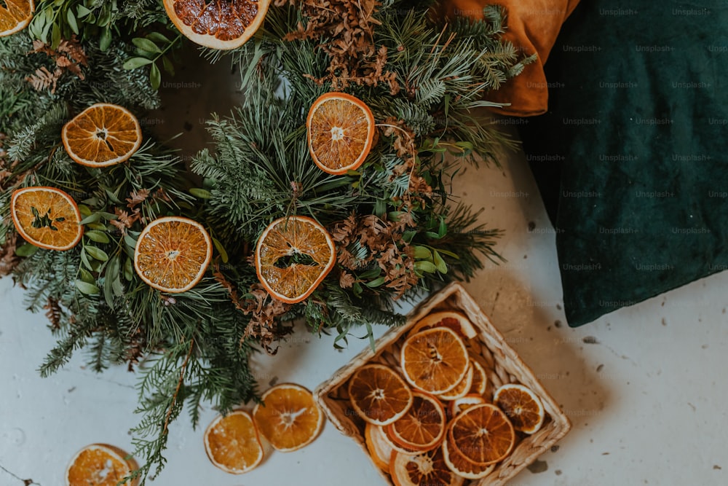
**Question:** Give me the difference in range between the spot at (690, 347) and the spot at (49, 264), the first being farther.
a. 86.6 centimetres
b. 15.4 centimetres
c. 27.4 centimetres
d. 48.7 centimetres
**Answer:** b

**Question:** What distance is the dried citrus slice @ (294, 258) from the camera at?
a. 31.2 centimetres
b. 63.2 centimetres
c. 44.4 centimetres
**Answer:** b

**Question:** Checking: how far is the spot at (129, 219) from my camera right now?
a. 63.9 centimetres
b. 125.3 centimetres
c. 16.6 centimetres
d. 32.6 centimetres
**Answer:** a

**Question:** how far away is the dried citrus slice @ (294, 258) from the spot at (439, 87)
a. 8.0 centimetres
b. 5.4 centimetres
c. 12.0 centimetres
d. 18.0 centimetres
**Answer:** d

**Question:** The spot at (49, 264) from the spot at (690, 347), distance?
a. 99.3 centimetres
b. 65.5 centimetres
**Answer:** b

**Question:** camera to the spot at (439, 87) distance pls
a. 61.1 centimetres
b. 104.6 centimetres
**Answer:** a

